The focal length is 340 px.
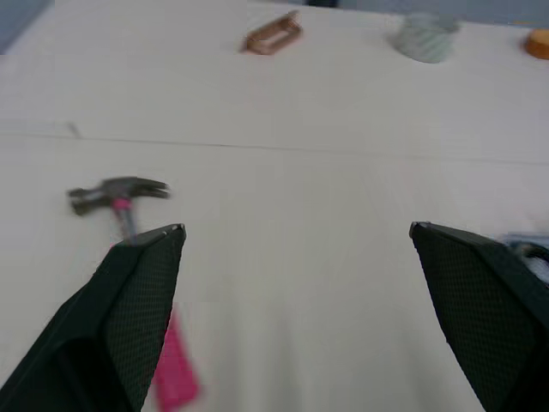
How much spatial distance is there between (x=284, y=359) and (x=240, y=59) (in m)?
0.400

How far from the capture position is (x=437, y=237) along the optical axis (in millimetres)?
86

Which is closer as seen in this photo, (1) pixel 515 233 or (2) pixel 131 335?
(2) pixel 131 335

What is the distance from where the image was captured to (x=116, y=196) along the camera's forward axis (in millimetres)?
274

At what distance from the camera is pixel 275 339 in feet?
0.736

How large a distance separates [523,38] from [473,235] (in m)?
0.774

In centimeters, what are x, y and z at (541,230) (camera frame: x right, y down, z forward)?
(23.3, 1.7, 29.0)

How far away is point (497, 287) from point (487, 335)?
0.011 m

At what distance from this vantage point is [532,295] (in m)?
0.060

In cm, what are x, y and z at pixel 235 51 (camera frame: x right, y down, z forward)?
(-5.7, -23.0, 48.3)

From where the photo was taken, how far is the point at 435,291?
0.296 feet

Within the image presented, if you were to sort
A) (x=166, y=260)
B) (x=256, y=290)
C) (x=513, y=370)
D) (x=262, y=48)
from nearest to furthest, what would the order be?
1. (x=513, y=370)
2. (x=166, y=260)
3. (x=256, y=290)
4. (x=262, y=48)

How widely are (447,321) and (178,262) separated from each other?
7.4 cm

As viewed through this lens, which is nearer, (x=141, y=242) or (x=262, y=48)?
(x=141, y=242)

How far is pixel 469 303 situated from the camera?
0.241ft

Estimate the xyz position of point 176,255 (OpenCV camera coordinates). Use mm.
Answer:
(-28, 13, 96)

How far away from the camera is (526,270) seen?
0.214 feet

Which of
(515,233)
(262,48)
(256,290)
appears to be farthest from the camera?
(262,48)

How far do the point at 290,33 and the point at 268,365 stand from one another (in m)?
0.487

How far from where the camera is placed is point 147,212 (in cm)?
27.8

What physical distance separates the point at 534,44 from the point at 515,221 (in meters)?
0.463

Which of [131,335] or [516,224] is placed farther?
[516,224]

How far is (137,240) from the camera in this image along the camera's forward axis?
7.9 cm
